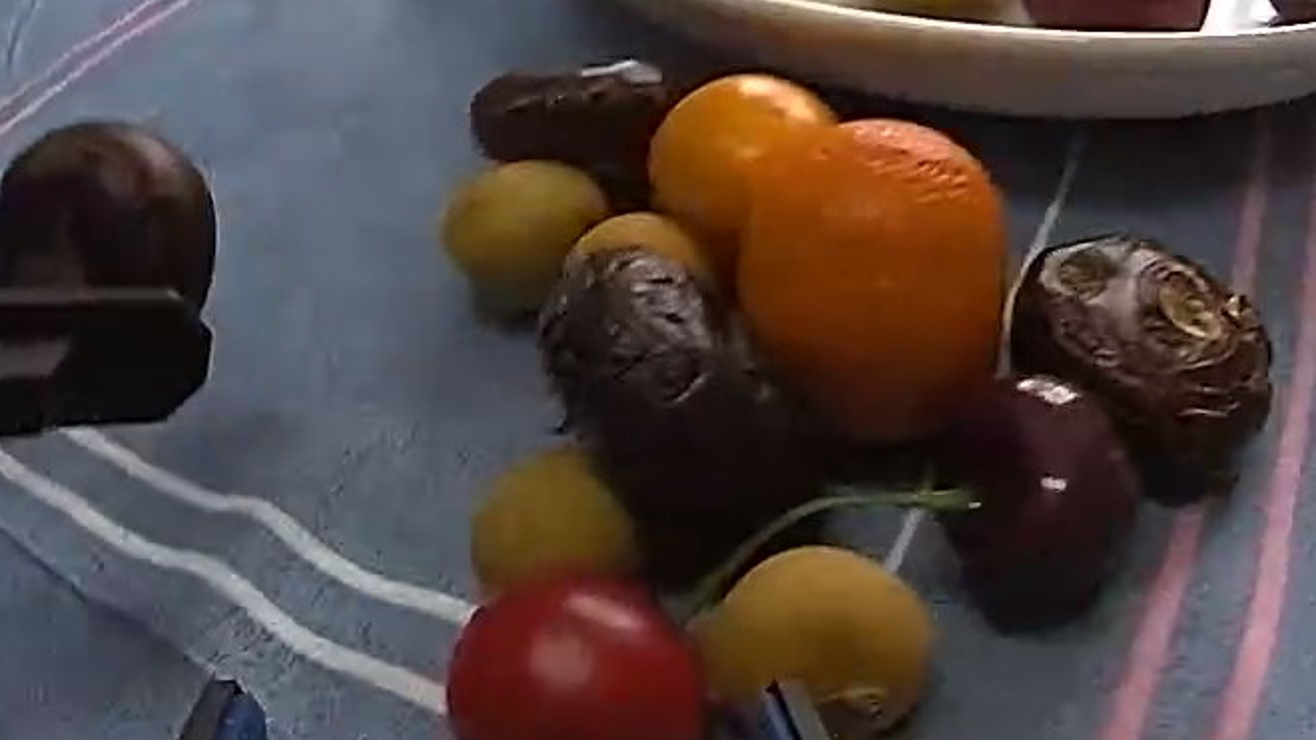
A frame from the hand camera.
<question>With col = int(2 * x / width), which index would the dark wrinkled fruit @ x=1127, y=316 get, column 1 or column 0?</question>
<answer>Column 1.</answer>
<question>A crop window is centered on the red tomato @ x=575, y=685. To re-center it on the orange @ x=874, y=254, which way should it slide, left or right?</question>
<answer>Right.</answer>
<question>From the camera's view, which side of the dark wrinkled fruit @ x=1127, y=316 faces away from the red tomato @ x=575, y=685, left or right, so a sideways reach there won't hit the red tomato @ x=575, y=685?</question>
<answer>Right.</answer>
